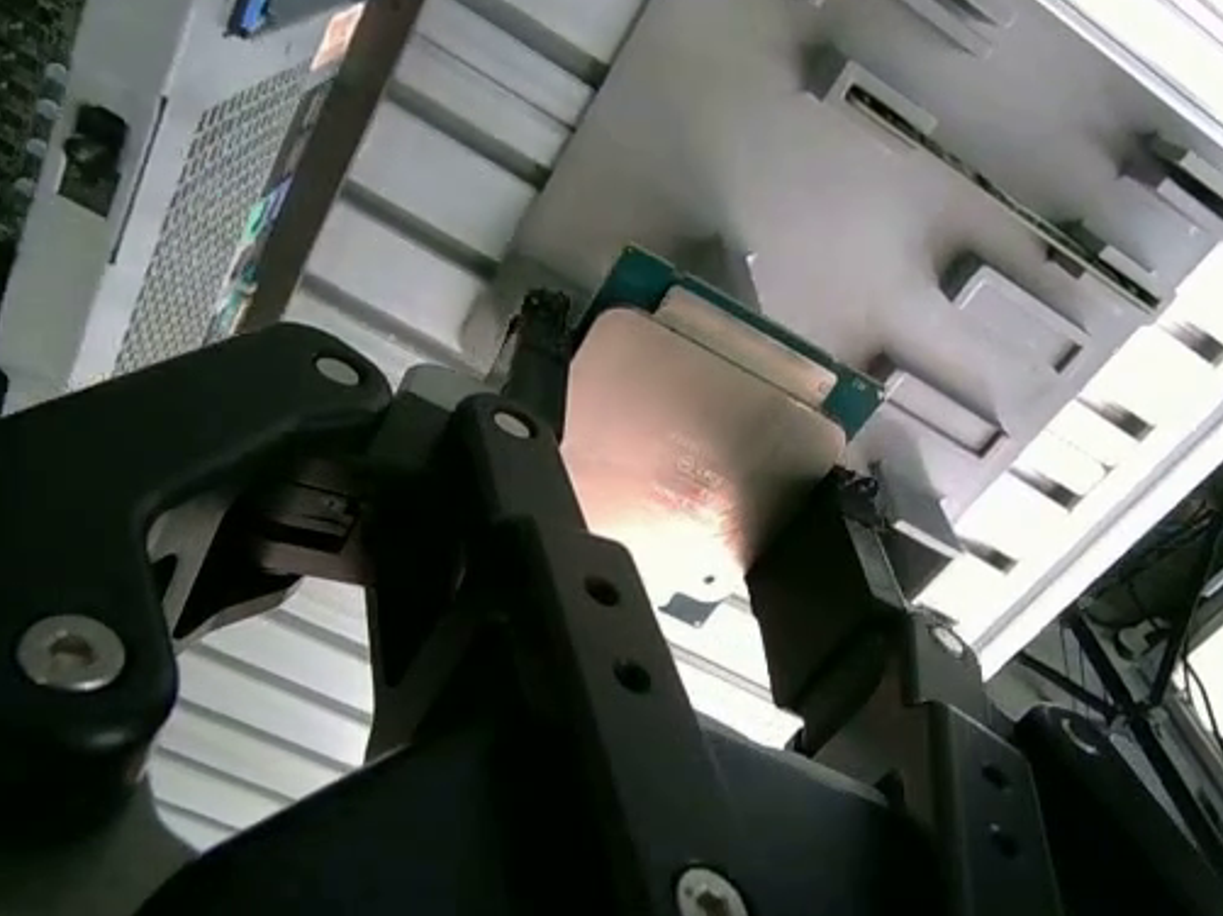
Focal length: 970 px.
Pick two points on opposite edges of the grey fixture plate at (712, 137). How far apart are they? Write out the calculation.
Actual span: about 21.5 cm
Edge pixels: (613, 70), (1111, 351)
Apparent span = sqrt((1111 - 613)^2 + (351 - 70)^2) = 572 px
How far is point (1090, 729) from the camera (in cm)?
11.1
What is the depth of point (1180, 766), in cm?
111.4
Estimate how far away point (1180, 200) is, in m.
0.314
